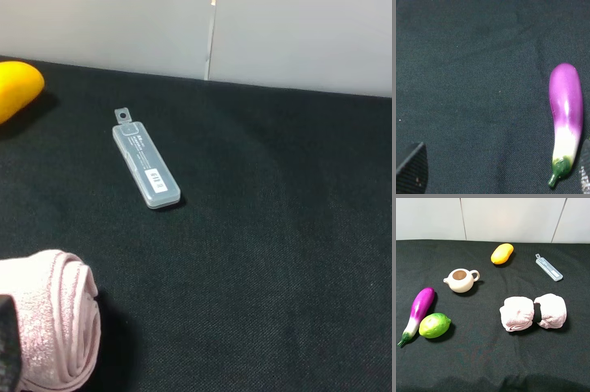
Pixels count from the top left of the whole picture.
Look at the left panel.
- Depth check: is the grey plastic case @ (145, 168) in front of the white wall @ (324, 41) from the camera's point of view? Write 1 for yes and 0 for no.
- 1
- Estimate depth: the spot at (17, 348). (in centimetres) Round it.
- Around 9 centimetres
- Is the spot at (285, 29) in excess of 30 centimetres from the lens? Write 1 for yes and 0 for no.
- 1
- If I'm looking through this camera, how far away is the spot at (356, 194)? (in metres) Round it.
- Around 0.48 metres
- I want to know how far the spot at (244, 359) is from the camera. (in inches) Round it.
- Around 14 inches
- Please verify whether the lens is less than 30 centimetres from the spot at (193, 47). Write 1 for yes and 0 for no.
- 0
